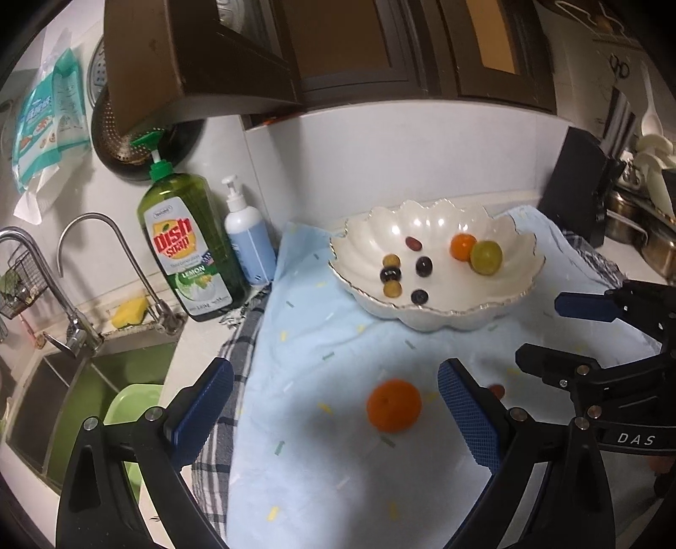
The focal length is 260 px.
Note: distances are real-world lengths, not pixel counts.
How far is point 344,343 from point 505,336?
184 mm

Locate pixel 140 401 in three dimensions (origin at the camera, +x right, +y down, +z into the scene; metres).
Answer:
(-0.431, 0.254, 0.414)

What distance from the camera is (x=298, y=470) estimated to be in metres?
0.176

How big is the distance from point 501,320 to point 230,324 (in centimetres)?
35.8

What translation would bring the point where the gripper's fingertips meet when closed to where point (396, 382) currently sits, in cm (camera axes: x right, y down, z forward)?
(5.2, 4.4, 6.9)

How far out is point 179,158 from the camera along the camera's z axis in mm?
326

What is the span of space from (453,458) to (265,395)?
188 mm

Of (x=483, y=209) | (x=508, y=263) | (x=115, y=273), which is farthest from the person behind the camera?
(x=115, y=273)

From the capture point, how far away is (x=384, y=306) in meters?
0.240

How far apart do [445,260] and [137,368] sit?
61.7cm

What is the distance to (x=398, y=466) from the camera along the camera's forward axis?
6.55 inches

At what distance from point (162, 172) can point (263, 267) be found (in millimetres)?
211

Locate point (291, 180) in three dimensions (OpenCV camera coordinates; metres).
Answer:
(-0.068, -0.169, 0.387)

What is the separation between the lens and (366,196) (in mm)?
420

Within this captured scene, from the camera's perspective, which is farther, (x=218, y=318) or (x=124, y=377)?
(x=124, y=377)

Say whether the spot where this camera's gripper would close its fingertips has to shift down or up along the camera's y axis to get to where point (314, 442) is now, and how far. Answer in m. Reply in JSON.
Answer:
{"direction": "down", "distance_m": 0.100}

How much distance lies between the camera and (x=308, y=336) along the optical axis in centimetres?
30.3

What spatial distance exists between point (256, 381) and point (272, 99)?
301mm

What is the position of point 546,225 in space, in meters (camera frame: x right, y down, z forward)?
(0.410, -0.119, 0.368)

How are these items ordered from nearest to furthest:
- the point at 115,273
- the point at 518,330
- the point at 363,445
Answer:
the point at 363,445 < the point at 518,330 < the point at 115,273

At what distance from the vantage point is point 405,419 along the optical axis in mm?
180

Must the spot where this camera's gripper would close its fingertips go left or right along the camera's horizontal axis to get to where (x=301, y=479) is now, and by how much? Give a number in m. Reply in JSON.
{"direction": "left", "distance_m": 0.027}

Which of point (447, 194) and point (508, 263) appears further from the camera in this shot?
point (447, 194)

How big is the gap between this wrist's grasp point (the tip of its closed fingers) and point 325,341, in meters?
0.164

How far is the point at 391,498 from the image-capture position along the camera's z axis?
14.5 cm

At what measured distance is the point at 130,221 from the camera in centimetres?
36.4

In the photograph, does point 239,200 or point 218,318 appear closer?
point 239,200
